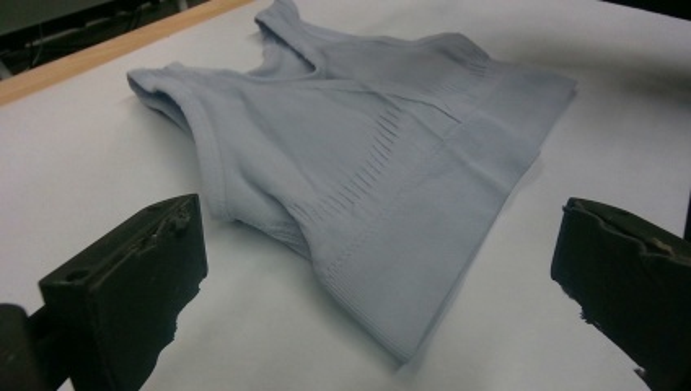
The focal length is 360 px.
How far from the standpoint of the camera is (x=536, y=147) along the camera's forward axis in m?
0.27

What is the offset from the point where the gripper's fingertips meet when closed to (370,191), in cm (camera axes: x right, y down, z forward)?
(0.7, -1.0, 12.5)

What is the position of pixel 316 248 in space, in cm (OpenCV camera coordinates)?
(-1.6, 2.9, 19.8)

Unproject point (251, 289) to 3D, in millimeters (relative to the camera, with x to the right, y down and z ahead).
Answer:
(-53, 53, 201)

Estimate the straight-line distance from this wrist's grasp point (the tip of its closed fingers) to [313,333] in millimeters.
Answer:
99

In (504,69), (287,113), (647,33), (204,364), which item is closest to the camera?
(204,364)

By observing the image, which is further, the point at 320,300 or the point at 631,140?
the point at 631,140

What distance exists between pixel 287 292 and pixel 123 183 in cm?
15.5

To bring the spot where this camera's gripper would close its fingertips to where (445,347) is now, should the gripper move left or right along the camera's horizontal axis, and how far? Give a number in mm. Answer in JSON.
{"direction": "right", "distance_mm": 41}

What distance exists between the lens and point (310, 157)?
0.23 meters

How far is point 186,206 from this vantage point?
80 millimetres

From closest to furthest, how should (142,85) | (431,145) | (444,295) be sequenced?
(444,295)
(431,145)
(142,85)

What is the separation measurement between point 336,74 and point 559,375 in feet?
0.90

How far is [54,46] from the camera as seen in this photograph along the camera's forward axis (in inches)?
61.06

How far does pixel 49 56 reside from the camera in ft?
5.27

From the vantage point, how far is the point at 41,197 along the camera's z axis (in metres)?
0.25

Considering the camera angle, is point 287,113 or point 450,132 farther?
point 450,132

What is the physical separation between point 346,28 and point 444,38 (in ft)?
0.39

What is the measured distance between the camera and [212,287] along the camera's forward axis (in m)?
0.20

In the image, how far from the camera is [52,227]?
231mm

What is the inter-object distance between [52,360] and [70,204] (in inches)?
9.37

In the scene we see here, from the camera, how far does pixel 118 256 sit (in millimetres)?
62

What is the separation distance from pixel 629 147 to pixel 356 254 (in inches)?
9.46

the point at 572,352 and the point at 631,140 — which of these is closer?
the point at 572,352

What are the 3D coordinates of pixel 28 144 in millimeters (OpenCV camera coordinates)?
(-259, -42, 287)

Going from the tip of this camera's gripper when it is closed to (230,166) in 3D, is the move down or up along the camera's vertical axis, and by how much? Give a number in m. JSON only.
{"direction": "up", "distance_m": 0.025}

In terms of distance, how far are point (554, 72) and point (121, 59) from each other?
1.484 feet
